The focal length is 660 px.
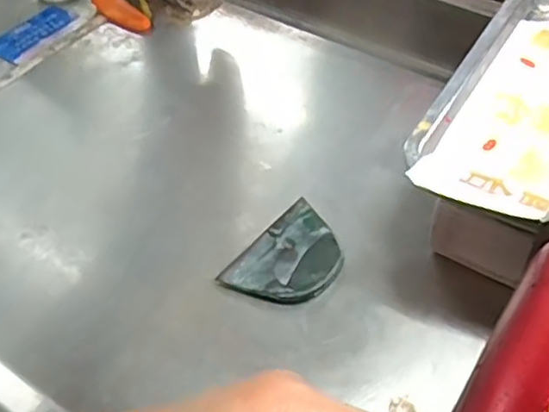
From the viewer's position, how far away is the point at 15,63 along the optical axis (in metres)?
0.604

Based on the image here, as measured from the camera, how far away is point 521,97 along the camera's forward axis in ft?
1.463

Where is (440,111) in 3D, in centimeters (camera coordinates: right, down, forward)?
(10.7, -6.0, 41.9)

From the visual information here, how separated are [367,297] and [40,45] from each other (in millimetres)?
403

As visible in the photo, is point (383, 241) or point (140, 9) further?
point (140, 9)

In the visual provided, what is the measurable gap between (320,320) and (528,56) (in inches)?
9.78

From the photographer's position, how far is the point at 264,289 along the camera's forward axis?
0.410 meters

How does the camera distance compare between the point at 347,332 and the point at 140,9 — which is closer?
the point at 347,332

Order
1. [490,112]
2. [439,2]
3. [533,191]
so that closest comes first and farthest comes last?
[533,191] → [490,112] → [439,2]

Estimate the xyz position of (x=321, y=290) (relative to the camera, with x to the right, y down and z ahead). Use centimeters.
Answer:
(2.9, 5.2, 41.0)

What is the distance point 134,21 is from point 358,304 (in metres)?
0.380

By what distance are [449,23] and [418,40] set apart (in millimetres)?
30

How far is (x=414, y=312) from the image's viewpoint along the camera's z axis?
400 millimetres

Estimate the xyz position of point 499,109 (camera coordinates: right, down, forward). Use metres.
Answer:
(0.151, -0.065, 0.438)

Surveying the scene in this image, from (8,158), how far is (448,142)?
332 mm

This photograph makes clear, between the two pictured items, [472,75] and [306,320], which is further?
[472,75]

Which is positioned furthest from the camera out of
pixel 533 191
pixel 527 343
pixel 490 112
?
pixel 490 112

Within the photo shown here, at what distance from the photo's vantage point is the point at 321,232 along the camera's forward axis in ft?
1.434

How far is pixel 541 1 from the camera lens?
20.01 inches

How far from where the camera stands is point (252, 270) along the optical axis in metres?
0.420

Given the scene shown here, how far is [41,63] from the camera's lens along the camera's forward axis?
60.0cm

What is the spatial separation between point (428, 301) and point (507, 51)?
0.662 feet

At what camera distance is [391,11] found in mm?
584
